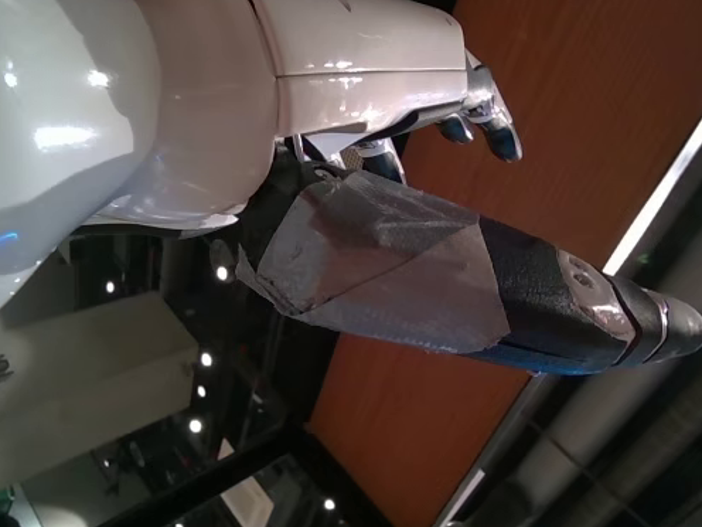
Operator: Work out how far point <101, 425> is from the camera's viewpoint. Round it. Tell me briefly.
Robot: Point <101, 425> lies at roughly 4.7 m from the camera.
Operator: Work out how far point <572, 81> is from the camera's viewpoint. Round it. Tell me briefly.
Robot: Point <572, 81> lies at roughly 0.5 m from the camera.
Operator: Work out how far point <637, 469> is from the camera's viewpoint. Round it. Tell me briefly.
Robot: Point <637, 469> lies at roughly 3.0 m from the camera.
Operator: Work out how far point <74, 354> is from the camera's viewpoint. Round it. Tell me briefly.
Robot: Point <74, 354> lies at roughly 4.9 m from the camera.
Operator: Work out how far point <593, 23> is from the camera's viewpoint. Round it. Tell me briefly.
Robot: Point <593, 23> lies at roughly 0.4 m from the camera.
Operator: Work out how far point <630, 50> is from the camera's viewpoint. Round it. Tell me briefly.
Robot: Point <630, 50> lies at roughly 0.4 m from the camera.
